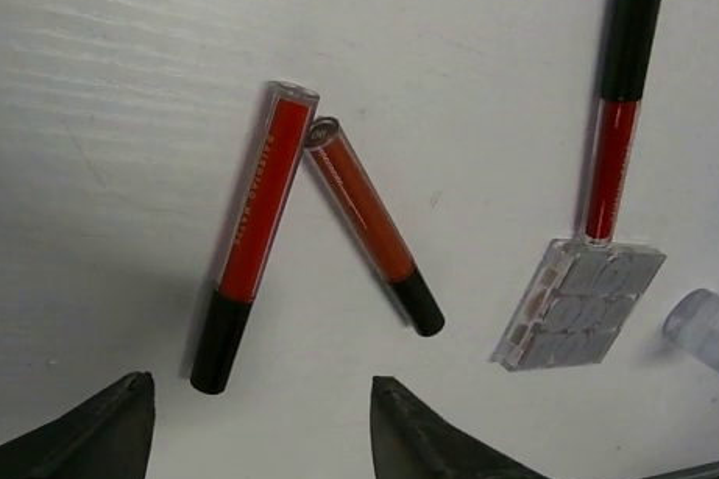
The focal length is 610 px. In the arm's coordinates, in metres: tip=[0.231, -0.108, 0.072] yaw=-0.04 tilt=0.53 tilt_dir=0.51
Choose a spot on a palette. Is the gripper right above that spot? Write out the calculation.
Palette: at (579, 303)
Spot straight below the gripper: (181, 275)
Gap right in the image ≈ 0.179 m
Gap up in the image ≈ -0.057 m
Image right, in the arm's axes = (cos(yaw), sin(yaw)) = (cos(-0.04), sin(-0.04)) = (0.999, -0.040)
Image up, in the arm's axes = (-sin(yaw), cos(yaw)) = (0.040, 0.999)
Move = gap right × image right + gap up × image up = 0.179 × (0.999, -0.040) + (-0.057) × (0.040, 0.999) = (0.177, -0.064) m
Goal = tip + move = (0.231, -0.108) + (0.177, -0.064) = (0.408, -0.172) m
Length of the move = √(0.177² + (-0.064)²) = 0.188 m
Lined up (within 0.02 m)? 0.188 ≥ 0.02, so no
